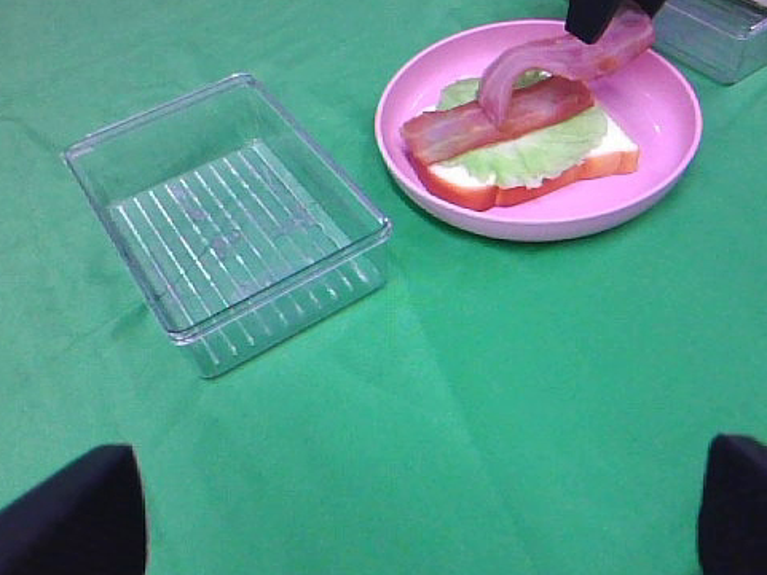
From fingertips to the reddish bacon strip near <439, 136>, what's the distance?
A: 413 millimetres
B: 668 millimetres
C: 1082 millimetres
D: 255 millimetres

A

